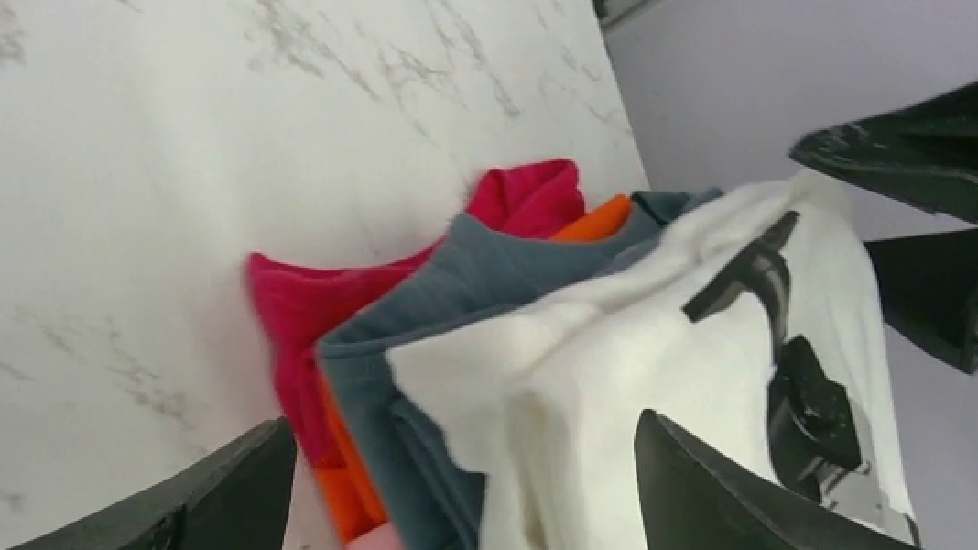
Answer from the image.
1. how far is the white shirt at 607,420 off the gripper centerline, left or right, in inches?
1.5 inches to the right
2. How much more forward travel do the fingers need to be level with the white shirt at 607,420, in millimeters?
~23 millimeters
